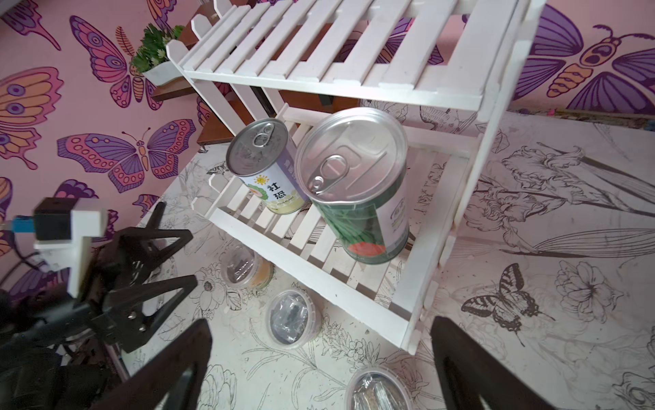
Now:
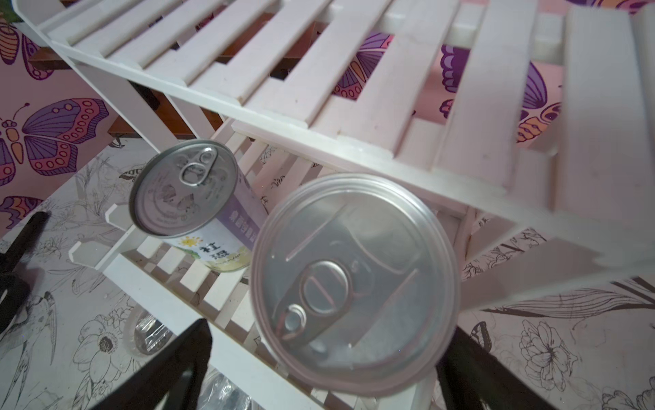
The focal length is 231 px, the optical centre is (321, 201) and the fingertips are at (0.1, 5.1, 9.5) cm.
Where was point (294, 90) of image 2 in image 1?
[312, 63]
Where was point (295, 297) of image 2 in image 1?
[318, 173]
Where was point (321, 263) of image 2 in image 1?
[332, 156]
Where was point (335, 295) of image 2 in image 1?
[339, 170]
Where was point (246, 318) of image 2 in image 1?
[300, 241]
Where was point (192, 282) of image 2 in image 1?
[263, 222]
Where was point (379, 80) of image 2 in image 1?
[358, 47]
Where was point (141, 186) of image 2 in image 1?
[231, 151]
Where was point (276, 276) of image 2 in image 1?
[308, 166]
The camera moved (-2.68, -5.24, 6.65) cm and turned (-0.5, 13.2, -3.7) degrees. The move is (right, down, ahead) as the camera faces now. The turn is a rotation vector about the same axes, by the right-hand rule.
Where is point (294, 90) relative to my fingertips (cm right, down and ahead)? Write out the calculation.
In image 1: (312, 63)
Lens distortion: small, but non-square pixels can throw off triangulation
Depth by eye ≈ 8.9 cm
Right of the camera ≈ -1.0 cm
Down from the camera ≈ -4.0 cm
From the fingertips = (right, down, depth) − fingertips = (-1.0, -4.0, 8.9) − (0.1, 5.1, 9.5) = (-1.1, -9.1, -0.6) cm
Would closing now pinch that exact spot? no
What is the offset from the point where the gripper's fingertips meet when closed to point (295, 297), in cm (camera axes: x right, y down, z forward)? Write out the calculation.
In image 1: (318, 173)
Lens distortion: small
Corrected for the turn = (318, 173) rotated by (0.5, -13.2, 3.7) degrees = (266, 168)
Disparity in y = 168 − 297 = -129 px
Pixels from centre = 168 − 201 = -33 px
Depth = (focal length × move down − pixels from centre × move ahead) / disparity = (231 × (-5.24) − (-33) × 6.65) / (-129) = (-1210.44 − (-219.45)) / (-129) = -990.99 / (-129) = 7.7 cm
Right of the camera ≈ -0.9 cm
Down from the camera ≈ 3.0 cm
From the fingertips = (right, down, depth) − fingertips = (-0.9, 3.0, 7.7) − (0.1, 5.1, 9.5) = (-1.0, -2.1, -1.8) cm
Would closing now pinch that exact spot? no
